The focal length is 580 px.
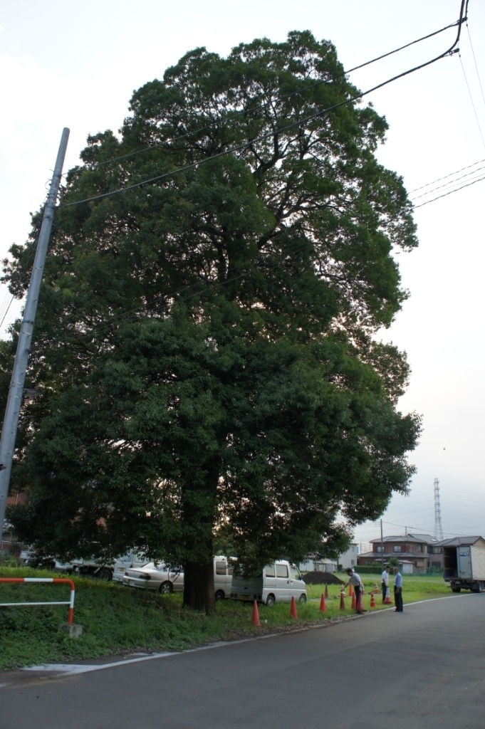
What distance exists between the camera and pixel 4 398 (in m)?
14.7

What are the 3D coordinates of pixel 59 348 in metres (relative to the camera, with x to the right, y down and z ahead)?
(-4.43, -0.39, 14.12)

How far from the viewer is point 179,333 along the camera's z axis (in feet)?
41.5

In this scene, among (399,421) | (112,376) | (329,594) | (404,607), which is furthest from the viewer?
(329,594)

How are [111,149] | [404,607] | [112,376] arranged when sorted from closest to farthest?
1. [112,376]
2. [111,149]
3. [404,607]

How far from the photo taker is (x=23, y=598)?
10.6 metres

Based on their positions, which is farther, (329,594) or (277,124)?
(329,594)

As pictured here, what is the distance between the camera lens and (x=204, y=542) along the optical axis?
13133mm

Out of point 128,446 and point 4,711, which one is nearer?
point 4,711

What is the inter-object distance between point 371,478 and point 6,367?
9368 millimetres

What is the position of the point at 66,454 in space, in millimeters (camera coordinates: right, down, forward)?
(-3400, 1741, 11289)

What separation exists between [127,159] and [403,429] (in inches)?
403

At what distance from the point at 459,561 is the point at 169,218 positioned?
1291 inches

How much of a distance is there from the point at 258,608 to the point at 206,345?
9917 mm

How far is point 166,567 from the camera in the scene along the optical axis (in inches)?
532

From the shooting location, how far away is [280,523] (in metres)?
13.8

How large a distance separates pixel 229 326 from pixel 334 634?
791cm

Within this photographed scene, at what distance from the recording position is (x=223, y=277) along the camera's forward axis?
612 inches

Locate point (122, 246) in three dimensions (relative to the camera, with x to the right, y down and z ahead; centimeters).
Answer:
(-295, -290, 1439)

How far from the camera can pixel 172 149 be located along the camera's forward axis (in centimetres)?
1614

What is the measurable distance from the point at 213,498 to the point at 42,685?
5.76m

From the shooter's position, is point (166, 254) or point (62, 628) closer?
point (62, 628)

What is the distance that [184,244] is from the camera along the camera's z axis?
48.8 feet
